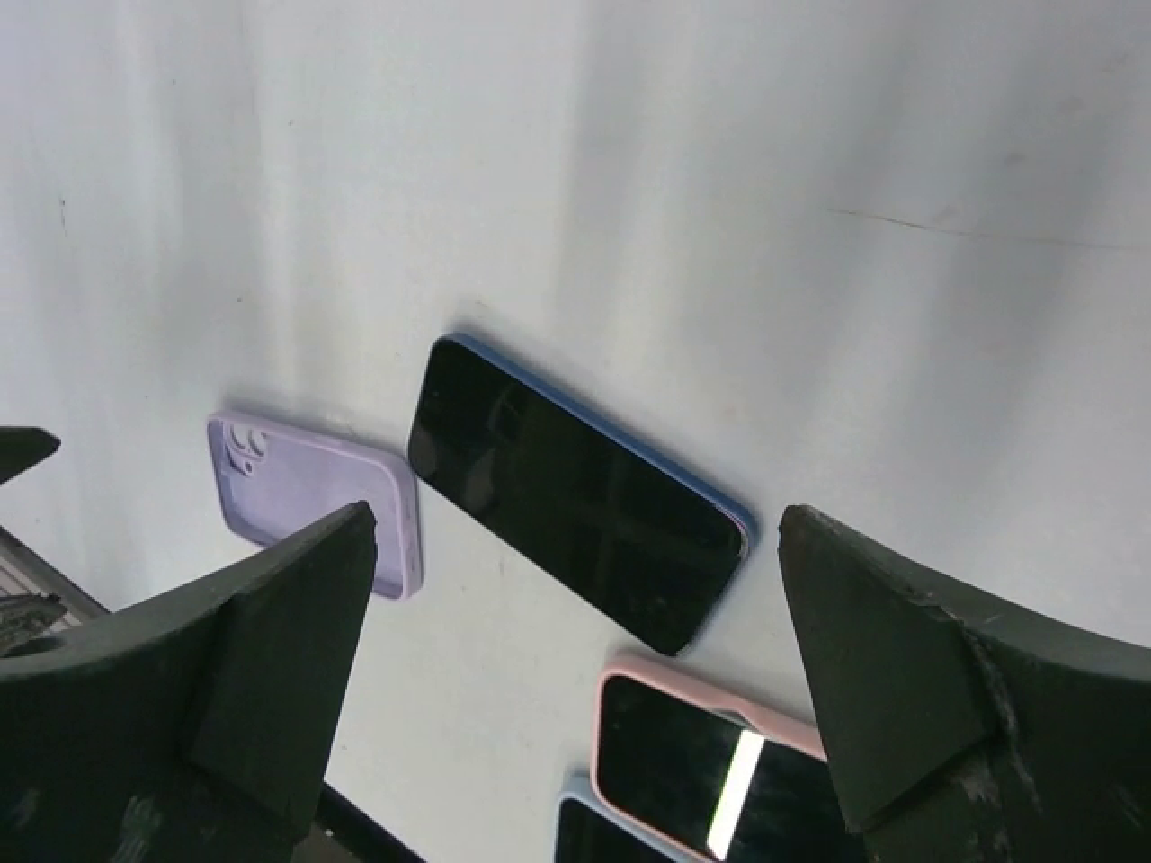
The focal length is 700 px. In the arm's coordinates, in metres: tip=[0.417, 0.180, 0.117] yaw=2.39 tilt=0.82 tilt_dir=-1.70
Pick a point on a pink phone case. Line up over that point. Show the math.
Pink phone case: pixel (781, 729)
Going straight down, the gripper lands at: (740, 401)
Error right in the image ≈ 0.024 m
Error up in the image ≈ -0.117 m
Image right, in the arm's axes = (cos(yaw), sin(yaw)) = (cos(2.39), sin(2.39)) = (-0.731, 0.683)
Image up, in the arm's axes = (-sin(yaw), cos(yaw)) = (-0.683, -0.731)
Move = error right × image right + error up × image up = 0.024 × (-0.731, 0.683) + (-0.117) × (-0.683, -0.731) = (0.062, 0.102) m
New position = tip + move = (0.417, 0.180) + (0.062, 0.102) = (0.479, 0.282) m
Distance to move = √(0.062² + 0.102²) = 0.119 m
Lined up already (within 0.02 m)? 0.119 ≥ 0.02, so no
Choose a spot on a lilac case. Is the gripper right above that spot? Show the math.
Lilac case: pixel (281, 475)
Going straight down, the gripper lands at: (740, 401)
Error right in the image ≈ -0.254 m
Error up in the image ≈ -0.071 m
Image right, in the arm's axes = (cos(yaw), sin(yaw)) = (cos(2.39), sin(2.39)) = (-0.731, 0.683)
Image up, in the arm's axes = (-sin(yaw), cos(yaw)) = (-0.683, -0.731)
Move = error right × image right + error up × image up = -0.254 × (-0.731, 0.683) + (-0.071) × (-0.683, -0.731) = (0.234, -0.122) m
New position = tip + move = (0.417, 0.180) + (0.234, -0.122) = (0.651, 0.058) m
Distance to move = √(0.234² + (-0.122)²) = 0.264 m
Lined up (within 0.02 m)? 0.264 ≥ 0.02, so no
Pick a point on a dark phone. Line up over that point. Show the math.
Dark phone: pixel (588, 836)
Going straight down, the gripper lands at: (740, 401)
Error right in the image ≈ -0.056 m
Error up in the image ≈ -0.207 m
Image right, in the arm's axes = (cos(yaw), sin(yaw)) = (cos(2.39), sin(2.39)) = (-0.731, 0.683)
Image up, in the arm's axes = (-sin(yaw), cos(yaw)) = (-0.683, -0.731)
Move = error right × image right + error up × image up = -0.056 × (-0.731, 0.683) + (-0.207) × (-0.683, -0.731) = (0.182, 0.113) m
New position = tip + move = (0.417, 0.180) + (0.182, 0.113) = (0.599, 0.293) m
Distance to move = √(0.182² + 0.113²) = 0.214 m
Lined up already (within 0.02 m)? 0.214 ≥ 0.02, so no
